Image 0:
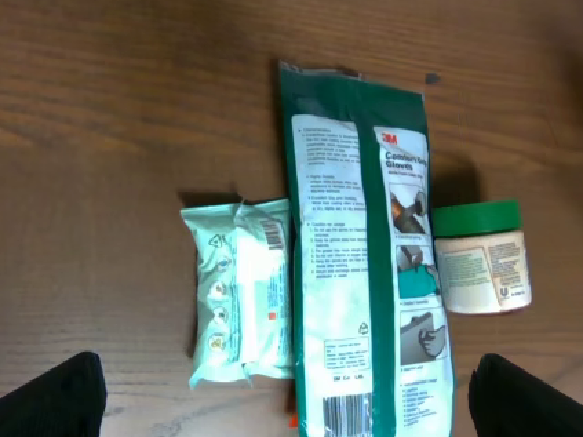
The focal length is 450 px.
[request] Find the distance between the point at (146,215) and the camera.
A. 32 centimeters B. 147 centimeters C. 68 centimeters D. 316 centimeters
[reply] A
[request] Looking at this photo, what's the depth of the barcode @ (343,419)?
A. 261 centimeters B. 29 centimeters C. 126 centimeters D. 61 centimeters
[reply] B
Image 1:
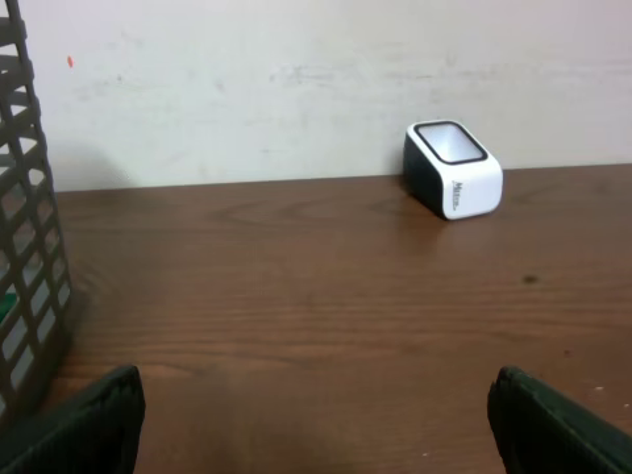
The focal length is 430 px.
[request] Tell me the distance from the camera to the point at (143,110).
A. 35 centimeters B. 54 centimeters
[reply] B
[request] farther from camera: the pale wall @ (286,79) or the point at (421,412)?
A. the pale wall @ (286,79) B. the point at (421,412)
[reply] A
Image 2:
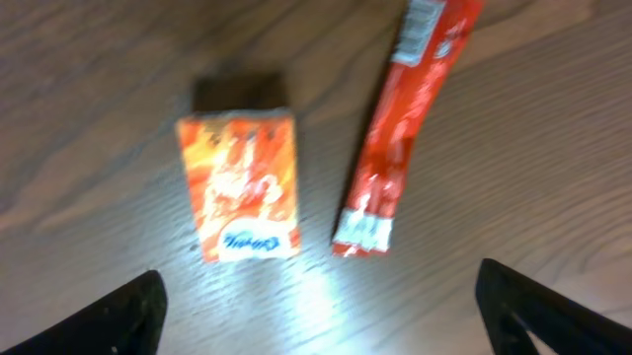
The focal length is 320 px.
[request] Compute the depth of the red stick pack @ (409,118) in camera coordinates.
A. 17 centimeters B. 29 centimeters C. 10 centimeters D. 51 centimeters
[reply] A
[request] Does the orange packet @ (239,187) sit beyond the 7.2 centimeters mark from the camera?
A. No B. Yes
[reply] B
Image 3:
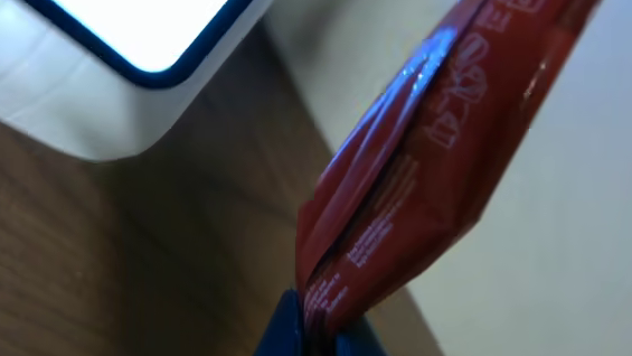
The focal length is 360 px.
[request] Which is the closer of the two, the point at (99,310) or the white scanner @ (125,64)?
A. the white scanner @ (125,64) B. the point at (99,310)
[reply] A
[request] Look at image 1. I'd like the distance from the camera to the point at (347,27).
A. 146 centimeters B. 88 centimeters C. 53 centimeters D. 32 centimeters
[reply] C
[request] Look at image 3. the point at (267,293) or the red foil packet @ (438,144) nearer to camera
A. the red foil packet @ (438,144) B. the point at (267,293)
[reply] A
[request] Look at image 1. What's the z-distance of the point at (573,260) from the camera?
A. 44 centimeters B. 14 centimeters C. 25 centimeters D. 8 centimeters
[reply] A
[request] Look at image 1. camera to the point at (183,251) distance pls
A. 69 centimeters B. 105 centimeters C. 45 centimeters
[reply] C
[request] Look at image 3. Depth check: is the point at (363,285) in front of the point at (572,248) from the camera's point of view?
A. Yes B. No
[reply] A
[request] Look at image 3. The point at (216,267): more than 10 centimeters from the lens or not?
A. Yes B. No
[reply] A
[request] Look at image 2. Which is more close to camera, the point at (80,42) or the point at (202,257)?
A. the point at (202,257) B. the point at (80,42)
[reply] B
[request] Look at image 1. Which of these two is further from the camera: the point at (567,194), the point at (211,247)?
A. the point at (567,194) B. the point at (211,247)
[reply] A
